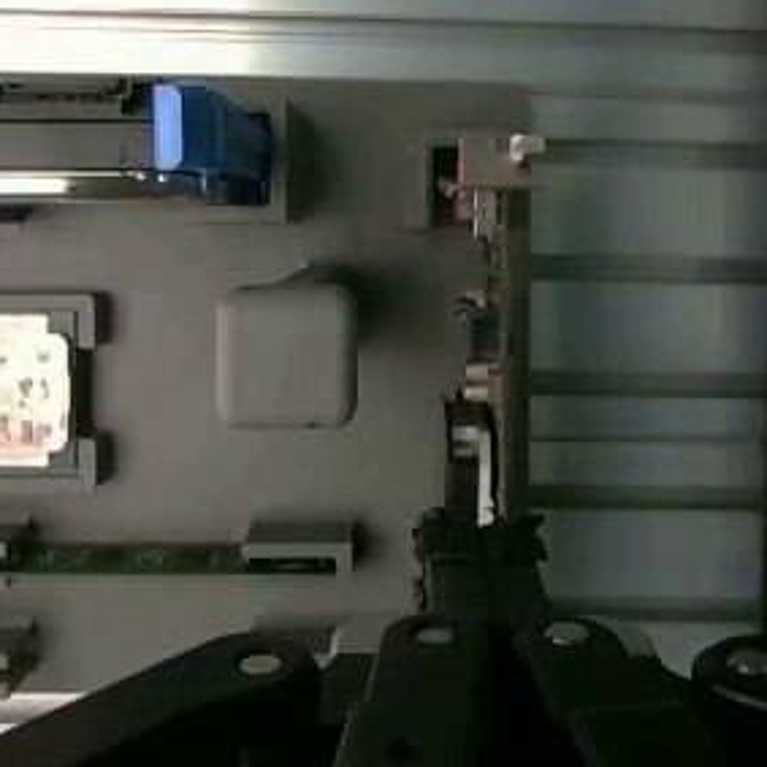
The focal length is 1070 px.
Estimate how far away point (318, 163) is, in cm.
36.3
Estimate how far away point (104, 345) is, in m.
0.36
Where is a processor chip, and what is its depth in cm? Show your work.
Pixel: (4, 386)
Opposite edges: (4, 315), (4, 467)
Span in the image = 467 - 315 = 152 px
Actual span: about 5.0 cm
Distance from the camera = focal length * actual span / span in the image = 1070 * 5.0 / 152 = 35.2 cm
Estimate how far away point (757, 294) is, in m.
0.37
